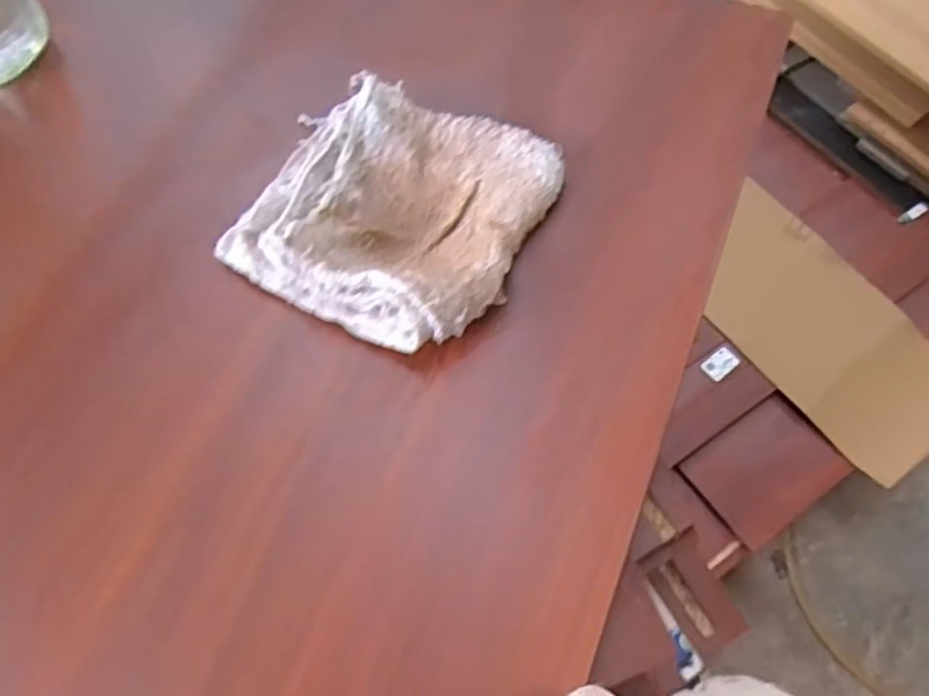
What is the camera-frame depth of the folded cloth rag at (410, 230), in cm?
42.2
